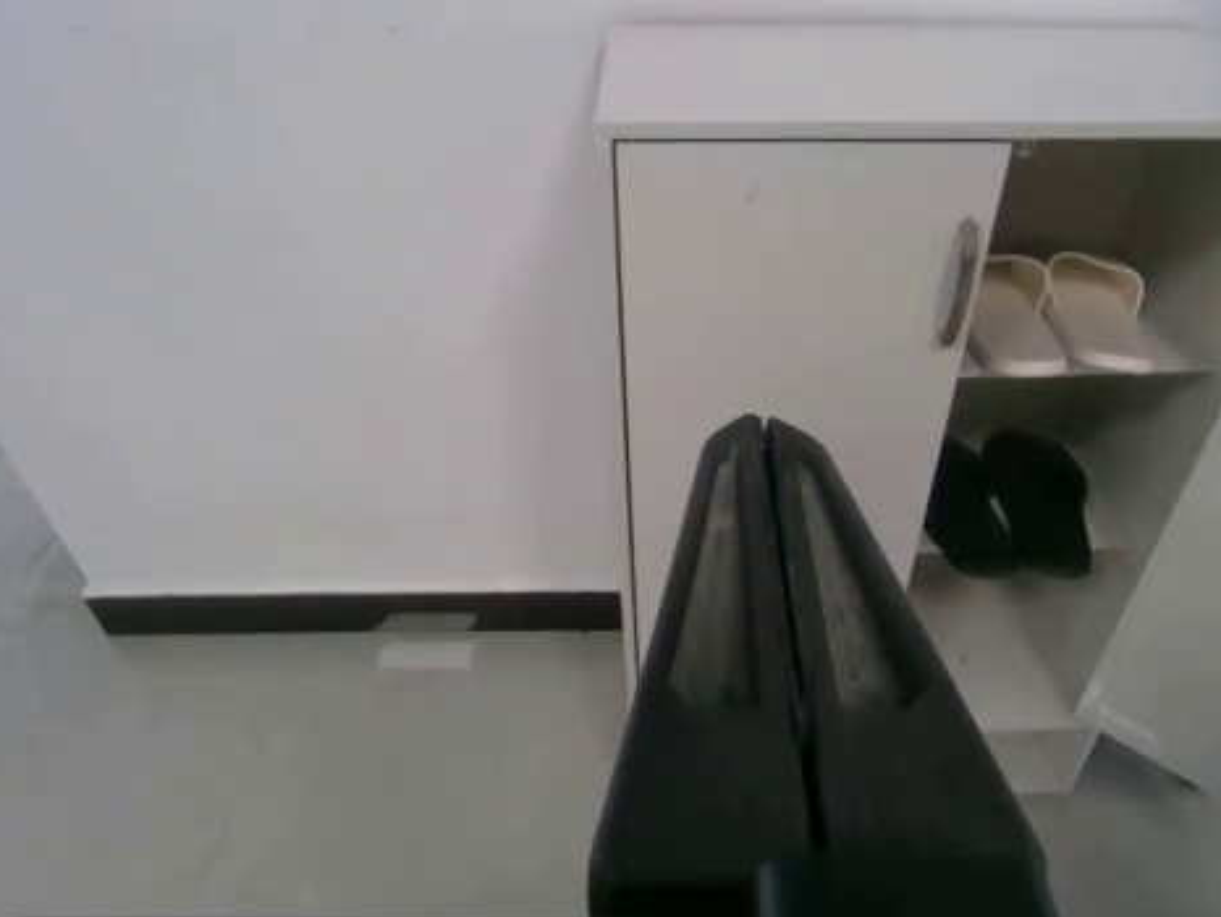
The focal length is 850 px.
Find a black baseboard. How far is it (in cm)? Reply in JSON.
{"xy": [310, 611], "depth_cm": 109.6}
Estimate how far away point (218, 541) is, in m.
1.023
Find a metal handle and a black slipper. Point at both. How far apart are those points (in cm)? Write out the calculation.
Metal handle: pixel (968, 226), depth: about 51.8 cm
Black slipper: pixel (1038, 480), depth: about 85.1 cm
Offset across the image: about 23.7 cm
Depth offset = 85.1 - 51.8 = 33.3 cm
Total distance = sqrt(offset across the image^2 + depth offset^2) = sqrt(23.7^2 + 33.3^2) = 40.9 cm
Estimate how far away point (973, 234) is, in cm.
51.9
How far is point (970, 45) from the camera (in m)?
0.637
